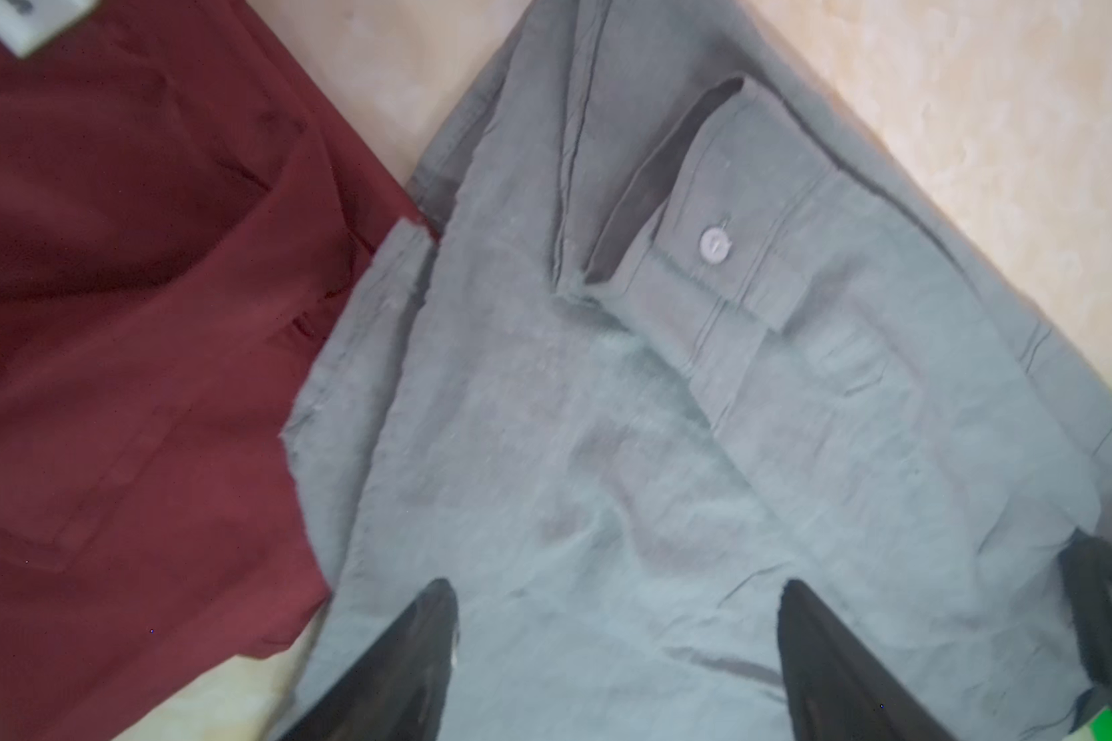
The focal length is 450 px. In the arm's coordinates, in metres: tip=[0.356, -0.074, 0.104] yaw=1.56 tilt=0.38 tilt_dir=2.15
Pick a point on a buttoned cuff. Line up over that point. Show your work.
Buttoned cuff: at (714, 246)
Spot straight below the gripper: (543, 444)
Error right in the picture ≈ 0.065 m
Error up in the picture ≈ 0.066 m
Picture right, in the arm's axes = (cos(yaw), sin(yaw)) = (cos(1.56), sin(1.56)) = (0.011, 1.000)
Picture up, in the arm's axes = (-sin(yaw), cos(yaw)) = (-1.000, 0.011)
Move = error right · picture right + error up · picture up = 0.065 · (0.011, 1.000) + 0.066 · (-1.000, 0.011) = (-0.065, 0.066) m
New position = tip + move = (0.356, -0.074) + (-0.065, 0.066) = (0.291, -0.008) m
Distance to move = √((-0.065)² + 0.066²) = 0.093 m
Already lined up (within 0.02 m)? 0.093 ≥ 0.02, so no
